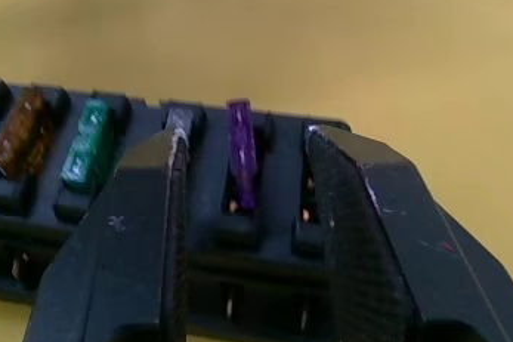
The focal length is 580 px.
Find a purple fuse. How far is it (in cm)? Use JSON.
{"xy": [244, 168], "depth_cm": 11.4}
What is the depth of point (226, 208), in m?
0.11
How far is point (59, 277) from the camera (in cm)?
6.4
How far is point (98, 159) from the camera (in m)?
0.12
